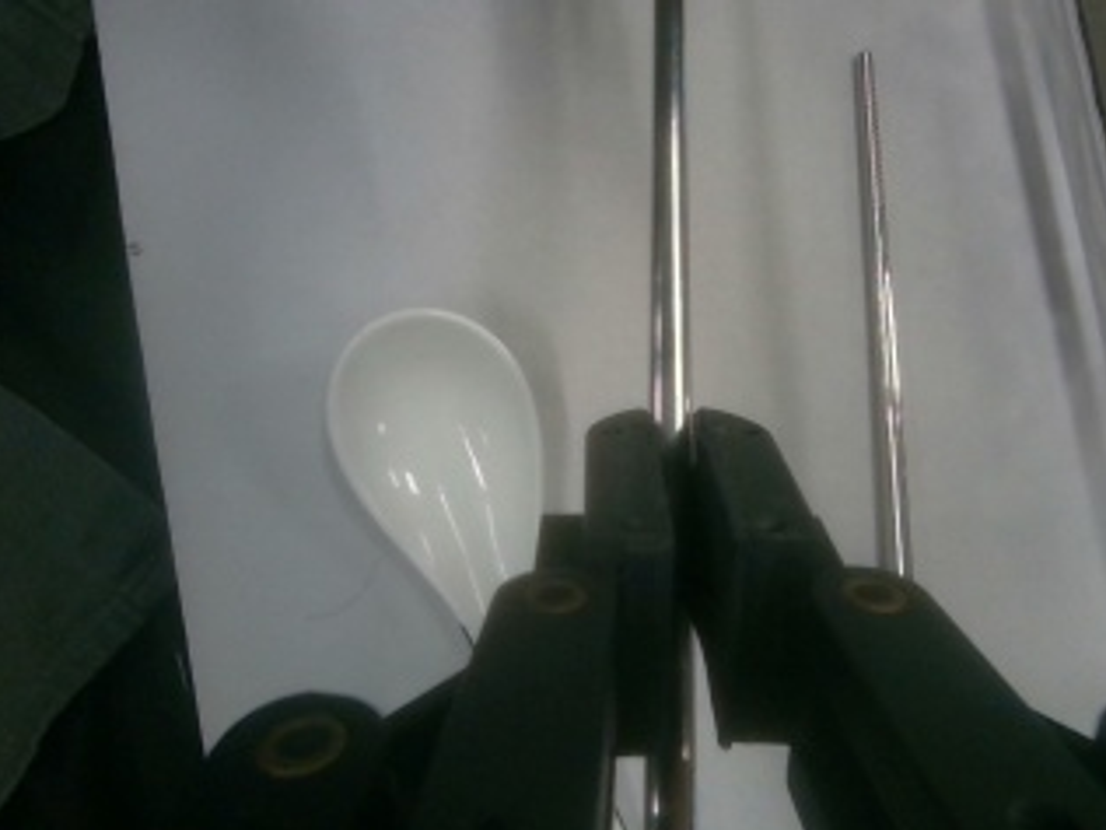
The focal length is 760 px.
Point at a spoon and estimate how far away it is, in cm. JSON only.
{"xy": [432, 418], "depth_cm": 16.1}
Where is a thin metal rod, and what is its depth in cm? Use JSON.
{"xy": [887, 390], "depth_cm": 18.9}
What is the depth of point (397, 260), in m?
0.18
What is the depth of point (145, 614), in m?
0.21
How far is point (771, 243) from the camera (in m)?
0.19
